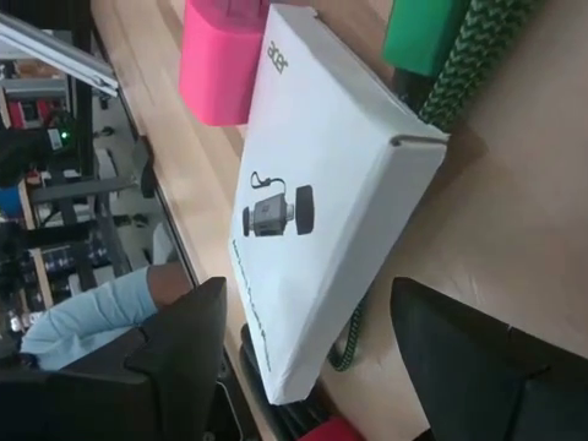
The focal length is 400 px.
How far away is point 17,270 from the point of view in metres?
0.515

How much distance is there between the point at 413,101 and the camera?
3.73 inches

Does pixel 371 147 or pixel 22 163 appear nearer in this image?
pixel 371 147

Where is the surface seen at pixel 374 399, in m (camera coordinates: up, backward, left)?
(-0.069, -0.154, -0.031)

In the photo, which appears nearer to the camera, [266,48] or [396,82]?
[396,82]

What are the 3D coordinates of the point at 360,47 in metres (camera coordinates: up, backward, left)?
(0.054, -0.124, -0.021)

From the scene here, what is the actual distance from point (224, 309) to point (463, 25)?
0.266 ft

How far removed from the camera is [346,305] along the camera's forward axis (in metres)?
0.116

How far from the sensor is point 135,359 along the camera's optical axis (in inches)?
2.36

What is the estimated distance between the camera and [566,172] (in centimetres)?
8.6

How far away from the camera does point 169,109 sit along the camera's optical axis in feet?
0.899

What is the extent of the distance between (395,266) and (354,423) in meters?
0.080

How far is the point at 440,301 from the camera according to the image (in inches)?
3.51

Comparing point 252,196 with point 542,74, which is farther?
point 252,196

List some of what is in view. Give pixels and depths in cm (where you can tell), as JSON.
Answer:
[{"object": "green braided cord", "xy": [455, 74]}, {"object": "white box", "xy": [326, 221], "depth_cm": 10.2}, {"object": "pink block", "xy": [235, 55], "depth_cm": 13.8}]

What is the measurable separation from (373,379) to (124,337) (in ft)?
0.363

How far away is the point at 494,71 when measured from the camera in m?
0.093

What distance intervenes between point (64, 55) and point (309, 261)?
390 mm
